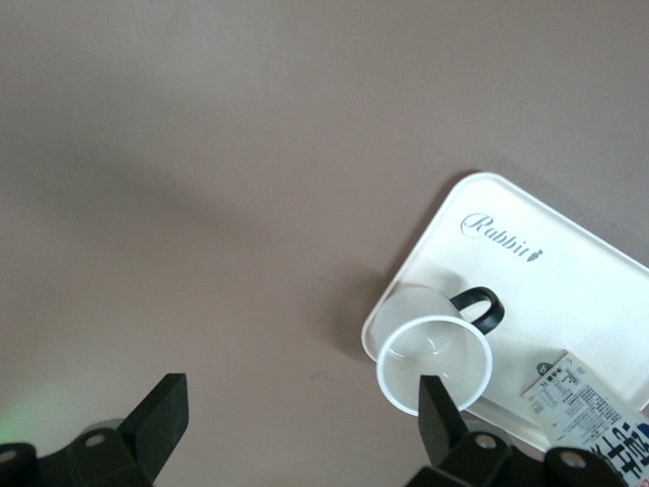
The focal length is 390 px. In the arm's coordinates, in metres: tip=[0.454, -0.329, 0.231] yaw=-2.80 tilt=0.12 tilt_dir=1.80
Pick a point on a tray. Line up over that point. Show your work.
Tray: pixel (573, 294)
Where the gripper would land: (320, 260)
Gap right in the picture ≈ 0.260 m
Gap up in the picture ≈ -0.040 m
Picture right, in the arm's axes = (cos(yaw), sin(yaw)) = (cos(-2.80), sin(-2.80)) = (-0.942, -0.335)
Picture up, in the arm's axes = (-sin(yaw), cos(yaw)) = (0.335, -0.942)
Move = gap right × picture right + gap up × picture up = 0.260 × (-0.942, -0.335) + (-0.040) × (0.335, -0.942) = (-0.258, -0.049) m
Target = tip + move = (0.454, -0.329) + (-0.258, -0.049) = (0.196, -0.378) m
Distance to move = √((-0.258)² + (-0.049)²) = 0.263 m
Lined up to begin with (within 0.02 m)? 0.263 ≥ 0.02, so no
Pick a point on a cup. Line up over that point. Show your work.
Cup: pixel (422, 337)
Where the gripper would land: (320, 260)
Gap right in the picture ≈ 0.104 m
Gap up in the picture ≈ -0.083 m
Picture right, in the arm's axes = (cos(yaw), sin(yaw)) = (cos(-2.80), sin(-2.80)) = (-0.942, -0.335)
Picture up, in the arm's axes = (-sin(yaw), cos(yaw)) = (0.335, -0.942)
Move = gap right × picture right + gap up × picture up = 0.104 × (-0.942, -0.335) + (-0.083) × (0.335, -0.942) = (-0.126, 0.043) m
Target = tip + move = (0.454, -0.329) + (-0.126, 0.043) = (0.328, -0.286) m
Distance to move = √((-0.126)² + 0.043²) = 0.133 m
Lined up to begin with (within 0.02 m)? 0.133 ≥ 0.02, so no
